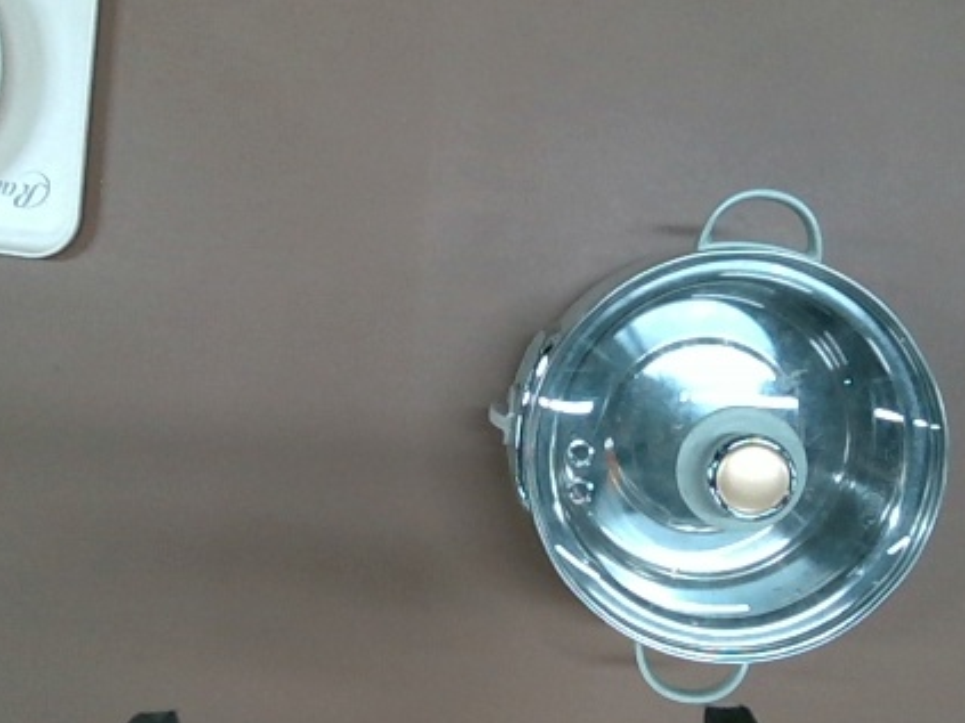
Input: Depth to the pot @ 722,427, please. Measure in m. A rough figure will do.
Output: 0.47 metres
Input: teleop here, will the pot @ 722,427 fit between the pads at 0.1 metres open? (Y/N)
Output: N
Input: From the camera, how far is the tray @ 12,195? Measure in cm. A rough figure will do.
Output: 64 centimetres
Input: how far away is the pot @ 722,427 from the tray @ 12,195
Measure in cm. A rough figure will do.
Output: 53 centimetres
